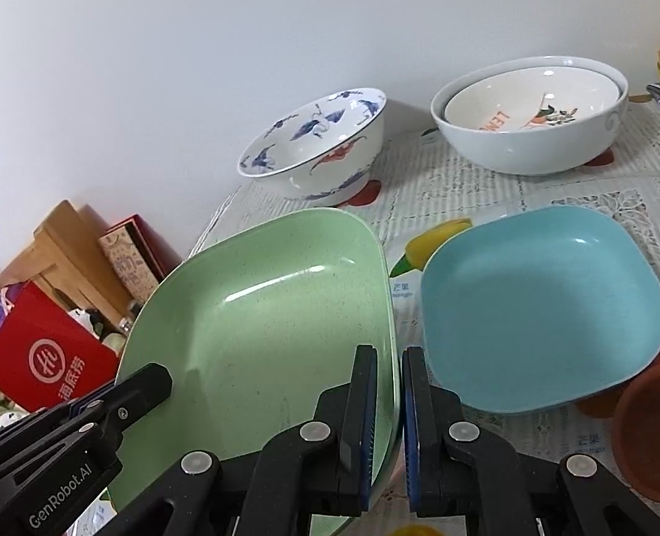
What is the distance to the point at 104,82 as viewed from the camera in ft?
1.74

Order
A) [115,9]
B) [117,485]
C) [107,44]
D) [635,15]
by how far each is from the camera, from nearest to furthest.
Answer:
[117,485] < [635,15] < [115,9] < [107,44]

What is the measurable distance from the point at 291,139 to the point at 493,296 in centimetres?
33.9

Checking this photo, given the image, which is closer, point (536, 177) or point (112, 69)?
point (536, 177)

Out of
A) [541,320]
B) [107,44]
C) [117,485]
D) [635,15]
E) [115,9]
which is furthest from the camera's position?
[107,44]

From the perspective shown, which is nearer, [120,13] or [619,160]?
[619,160]

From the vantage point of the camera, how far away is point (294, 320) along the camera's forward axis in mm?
172

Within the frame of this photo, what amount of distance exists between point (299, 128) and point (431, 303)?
327mm

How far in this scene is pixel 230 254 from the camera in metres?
0.19

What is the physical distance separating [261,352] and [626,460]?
173mm

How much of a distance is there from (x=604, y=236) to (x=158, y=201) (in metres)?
0.73

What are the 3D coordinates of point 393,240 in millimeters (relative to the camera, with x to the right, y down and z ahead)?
(55, -24, 326)

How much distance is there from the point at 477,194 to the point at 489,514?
0.31m

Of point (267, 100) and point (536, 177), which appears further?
point (267, 100)

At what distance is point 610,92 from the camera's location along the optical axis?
255mm

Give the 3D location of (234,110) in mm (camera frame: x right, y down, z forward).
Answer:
(-147, -229, 515)

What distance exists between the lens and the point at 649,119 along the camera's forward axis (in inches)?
10.96

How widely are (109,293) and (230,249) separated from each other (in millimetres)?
783

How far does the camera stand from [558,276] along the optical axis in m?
0.22

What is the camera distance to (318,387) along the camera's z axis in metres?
0.15

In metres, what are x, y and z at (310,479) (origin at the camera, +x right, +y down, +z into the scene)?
(-0.005, 0.042, 0.068)

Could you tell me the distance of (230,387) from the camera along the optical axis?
0.17 metres

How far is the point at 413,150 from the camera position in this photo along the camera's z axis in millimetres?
433
